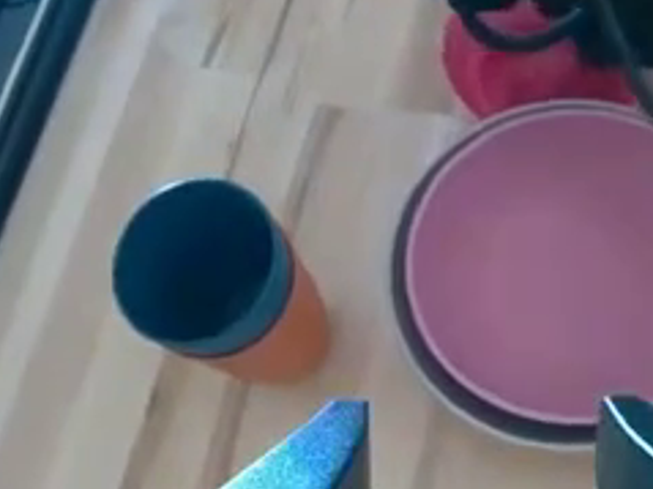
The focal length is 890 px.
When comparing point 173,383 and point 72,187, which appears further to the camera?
point 72,187

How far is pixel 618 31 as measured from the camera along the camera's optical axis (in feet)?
1.193

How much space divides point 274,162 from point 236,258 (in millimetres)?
125

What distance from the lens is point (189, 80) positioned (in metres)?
0.599

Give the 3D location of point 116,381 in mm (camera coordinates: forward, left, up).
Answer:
(533, 124, -82)

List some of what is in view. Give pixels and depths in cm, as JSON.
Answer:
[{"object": "dark blue cup", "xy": [195, 260], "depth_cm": 43.9}, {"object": "pink bowl", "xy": [575, 280], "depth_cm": 42.7}]

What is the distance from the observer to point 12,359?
1.825 feet

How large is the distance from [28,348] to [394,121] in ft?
0.872

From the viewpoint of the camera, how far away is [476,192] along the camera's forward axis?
0.436 m

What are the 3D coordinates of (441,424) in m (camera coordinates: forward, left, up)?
(0.472, -0.063, -0.098)

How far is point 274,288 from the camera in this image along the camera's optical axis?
396 millimetres

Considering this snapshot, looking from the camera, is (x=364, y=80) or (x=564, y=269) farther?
(x=364, y=80)

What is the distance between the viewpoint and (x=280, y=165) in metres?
0.558

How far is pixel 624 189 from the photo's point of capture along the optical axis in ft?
1.407

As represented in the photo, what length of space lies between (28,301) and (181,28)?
20.9 centimetres

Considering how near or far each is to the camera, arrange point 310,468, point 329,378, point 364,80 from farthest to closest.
1. point 364,80
2. point 329,378
3. point 310,468

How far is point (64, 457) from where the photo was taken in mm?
524

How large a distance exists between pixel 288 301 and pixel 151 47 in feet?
0.912
